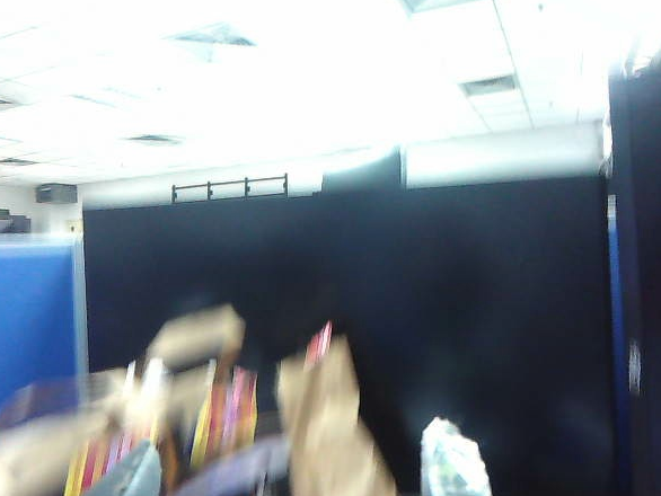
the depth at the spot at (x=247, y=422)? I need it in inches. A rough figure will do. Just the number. 17
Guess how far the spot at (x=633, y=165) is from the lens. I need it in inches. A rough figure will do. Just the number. 20
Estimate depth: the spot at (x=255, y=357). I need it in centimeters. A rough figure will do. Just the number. 62
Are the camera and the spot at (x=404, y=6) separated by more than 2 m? Yep
